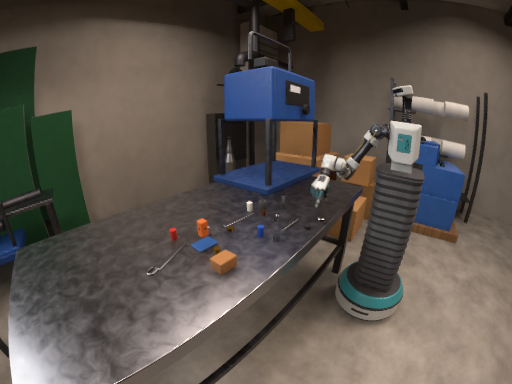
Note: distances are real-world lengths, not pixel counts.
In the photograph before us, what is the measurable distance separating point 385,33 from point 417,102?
68.94 inches

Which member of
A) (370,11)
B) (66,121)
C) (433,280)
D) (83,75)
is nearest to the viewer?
(433,280)

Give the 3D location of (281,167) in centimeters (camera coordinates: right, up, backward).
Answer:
(23.5, 22.6, -202.0)

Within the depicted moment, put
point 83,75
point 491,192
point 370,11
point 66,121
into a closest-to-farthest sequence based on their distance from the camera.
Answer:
point 66,121
point 83,75
point 491,192
point 370,11

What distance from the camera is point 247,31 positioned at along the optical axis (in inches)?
153.81

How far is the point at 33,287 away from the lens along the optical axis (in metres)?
0.483

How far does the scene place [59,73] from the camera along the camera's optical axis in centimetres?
185.0

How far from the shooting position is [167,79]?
324.8 centimetres

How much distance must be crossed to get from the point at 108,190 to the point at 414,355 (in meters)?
4.077

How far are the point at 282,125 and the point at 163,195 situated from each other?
7.861 ft

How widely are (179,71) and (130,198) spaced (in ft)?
7.771

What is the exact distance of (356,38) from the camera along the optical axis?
347.2 cm

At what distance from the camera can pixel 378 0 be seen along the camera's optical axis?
9.240 feet

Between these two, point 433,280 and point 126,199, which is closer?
point 433,280

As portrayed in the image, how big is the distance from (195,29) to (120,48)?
1559 millimetres

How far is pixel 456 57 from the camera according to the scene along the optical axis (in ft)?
7.565

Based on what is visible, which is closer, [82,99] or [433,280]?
[433,280]

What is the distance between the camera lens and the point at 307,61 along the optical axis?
4.340 metres

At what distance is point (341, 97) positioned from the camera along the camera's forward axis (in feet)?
13.566

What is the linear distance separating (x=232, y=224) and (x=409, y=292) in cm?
172.9

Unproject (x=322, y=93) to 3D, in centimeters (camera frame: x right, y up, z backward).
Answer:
(146.2, 216.5, -437.6)

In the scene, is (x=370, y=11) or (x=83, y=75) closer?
(x=83, y=75)

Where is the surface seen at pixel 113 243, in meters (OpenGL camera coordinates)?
(-0.660, -0.239, -0.858)
